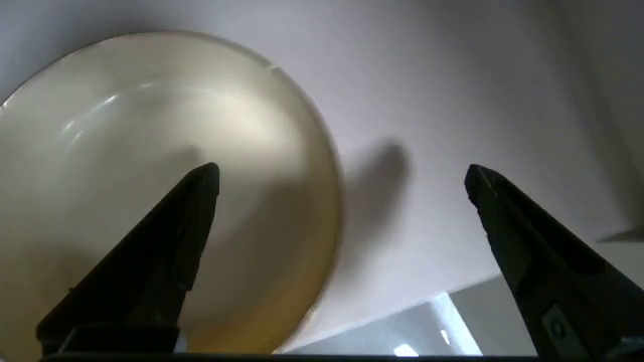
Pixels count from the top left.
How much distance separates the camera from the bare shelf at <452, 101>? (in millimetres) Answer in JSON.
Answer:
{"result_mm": 161}
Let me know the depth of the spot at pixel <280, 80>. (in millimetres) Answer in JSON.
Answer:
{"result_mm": 142}
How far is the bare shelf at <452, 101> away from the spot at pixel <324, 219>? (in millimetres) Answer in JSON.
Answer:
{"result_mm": 85}
